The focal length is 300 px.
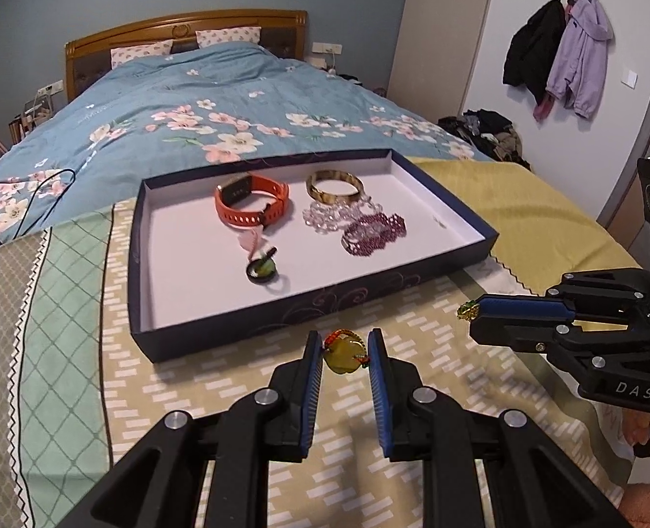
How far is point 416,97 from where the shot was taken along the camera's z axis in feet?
6.805

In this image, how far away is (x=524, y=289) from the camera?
0.239 metres

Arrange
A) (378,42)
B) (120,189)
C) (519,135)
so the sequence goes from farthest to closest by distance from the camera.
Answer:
(378,42), (519,135), (120,189)

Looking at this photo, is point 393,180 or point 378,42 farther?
point 378,42

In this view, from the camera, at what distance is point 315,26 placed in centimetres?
177.4

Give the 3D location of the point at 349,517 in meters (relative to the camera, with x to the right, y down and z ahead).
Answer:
(0.010, 0.124, 0.107)

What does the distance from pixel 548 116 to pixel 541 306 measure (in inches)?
68.02

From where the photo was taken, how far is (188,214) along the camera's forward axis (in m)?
0.262

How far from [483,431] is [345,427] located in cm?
9.6

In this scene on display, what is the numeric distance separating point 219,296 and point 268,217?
0.085 meters

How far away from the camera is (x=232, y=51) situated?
1.416 meters

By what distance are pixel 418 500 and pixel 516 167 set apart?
58.6 centimetres

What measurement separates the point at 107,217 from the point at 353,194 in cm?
26.0

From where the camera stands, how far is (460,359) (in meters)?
0.182

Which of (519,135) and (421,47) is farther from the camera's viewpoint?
(421,47)

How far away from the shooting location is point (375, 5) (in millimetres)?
1749

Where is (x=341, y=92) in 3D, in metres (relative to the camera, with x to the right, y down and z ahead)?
(0.058, -0.697, 1.081)

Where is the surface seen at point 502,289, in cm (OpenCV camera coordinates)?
(15.9, 2.3, 23.6)

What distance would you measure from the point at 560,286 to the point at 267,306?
0.174 meters

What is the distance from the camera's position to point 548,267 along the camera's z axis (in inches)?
10.45

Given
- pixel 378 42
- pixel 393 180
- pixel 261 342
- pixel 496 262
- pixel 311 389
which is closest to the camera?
pixel 311 389

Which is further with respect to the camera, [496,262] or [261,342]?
[496,262]

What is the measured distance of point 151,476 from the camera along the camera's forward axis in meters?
0.051
